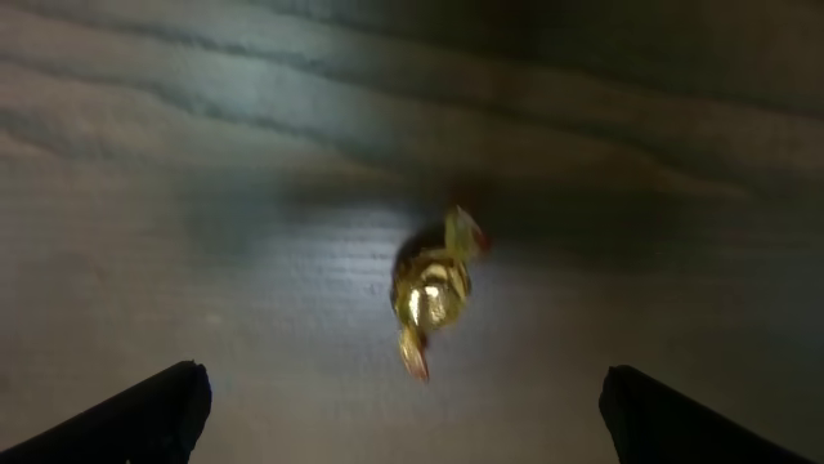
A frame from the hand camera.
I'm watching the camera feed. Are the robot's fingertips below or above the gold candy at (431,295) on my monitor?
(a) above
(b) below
(b)

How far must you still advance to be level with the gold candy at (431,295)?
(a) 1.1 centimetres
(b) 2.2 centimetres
(b)

